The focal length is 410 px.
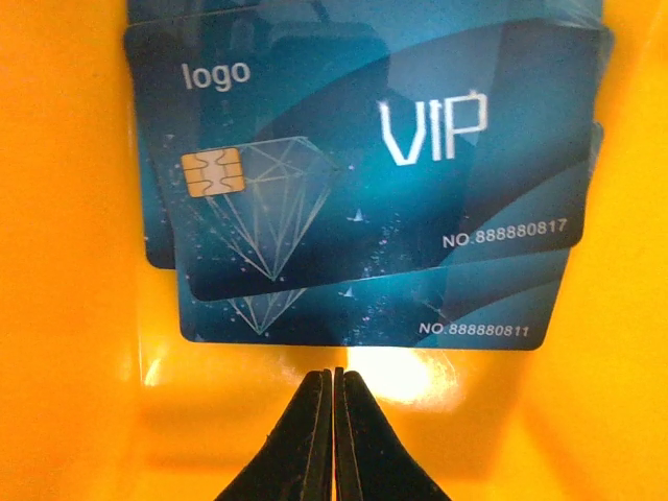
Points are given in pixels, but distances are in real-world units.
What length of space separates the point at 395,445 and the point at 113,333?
0.06 meters

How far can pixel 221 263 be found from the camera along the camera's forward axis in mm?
86

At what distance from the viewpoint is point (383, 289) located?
91 mm

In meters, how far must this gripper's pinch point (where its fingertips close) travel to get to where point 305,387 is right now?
0.02

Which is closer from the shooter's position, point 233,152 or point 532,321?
point 233,152

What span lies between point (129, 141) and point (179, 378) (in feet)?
0.19

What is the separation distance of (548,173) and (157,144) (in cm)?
7.8

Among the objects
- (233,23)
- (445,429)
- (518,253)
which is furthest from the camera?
(445,429)

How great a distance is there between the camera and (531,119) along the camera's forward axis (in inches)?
3.16

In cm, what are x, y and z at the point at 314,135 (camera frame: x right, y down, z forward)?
(-0.3, -2.1, 7.8)

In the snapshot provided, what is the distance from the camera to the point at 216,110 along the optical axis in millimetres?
75

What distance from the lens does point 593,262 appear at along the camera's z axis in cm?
8.8

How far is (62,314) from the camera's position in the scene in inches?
2.88

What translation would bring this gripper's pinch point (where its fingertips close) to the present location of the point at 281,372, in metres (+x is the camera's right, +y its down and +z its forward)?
(-0.013, -0.003, 0.007)

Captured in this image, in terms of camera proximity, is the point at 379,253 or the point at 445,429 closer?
the point at 379,253

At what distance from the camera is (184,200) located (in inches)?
3.17

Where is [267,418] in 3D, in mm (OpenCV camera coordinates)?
(-17, 45, 107)

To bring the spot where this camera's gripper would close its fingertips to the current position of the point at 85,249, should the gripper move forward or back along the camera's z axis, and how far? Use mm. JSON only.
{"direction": "back", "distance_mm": 19}

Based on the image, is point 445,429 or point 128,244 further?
point 445,429

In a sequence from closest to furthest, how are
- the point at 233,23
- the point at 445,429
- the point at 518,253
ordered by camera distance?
the point at 233,23, the point at 518,253, the point at 445,429

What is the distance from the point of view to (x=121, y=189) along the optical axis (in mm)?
81

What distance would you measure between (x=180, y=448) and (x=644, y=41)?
0.458ft

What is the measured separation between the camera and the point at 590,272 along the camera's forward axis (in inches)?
3.50

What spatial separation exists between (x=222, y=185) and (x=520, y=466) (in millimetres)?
106

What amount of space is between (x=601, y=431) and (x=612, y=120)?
0.06 metres

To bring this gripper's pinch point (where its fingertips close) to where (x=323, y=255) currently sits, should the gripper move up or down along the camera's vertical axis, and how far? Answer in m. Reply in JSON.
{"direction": "up", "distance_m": 0.032}

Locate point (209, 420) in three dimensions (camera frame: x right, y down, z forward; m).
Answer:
(-0.032, 0.045, 0.107)
